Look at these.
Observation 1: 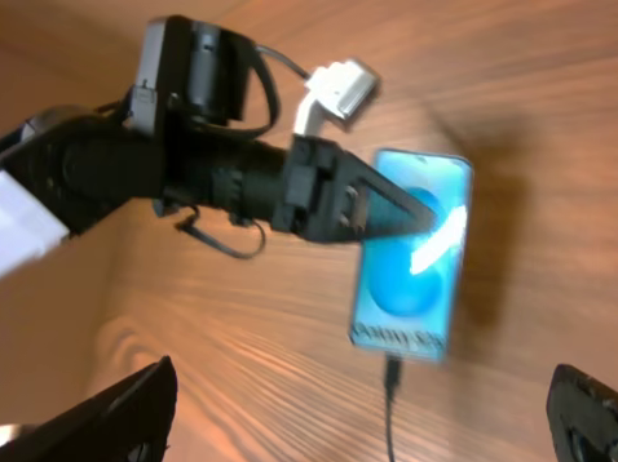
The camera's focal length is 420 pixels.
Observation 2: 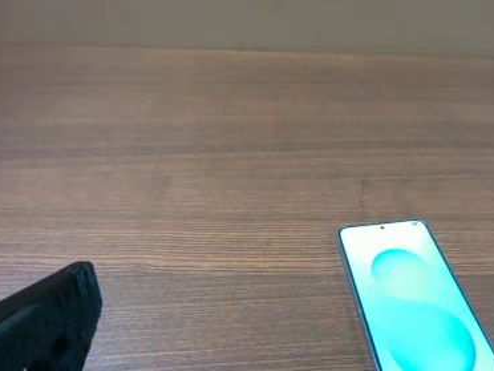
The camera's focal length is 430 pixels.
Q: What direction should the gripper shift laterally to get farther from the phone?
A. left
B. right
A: A
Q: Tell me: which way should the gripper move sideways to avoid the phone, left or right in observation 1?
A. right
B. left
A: B
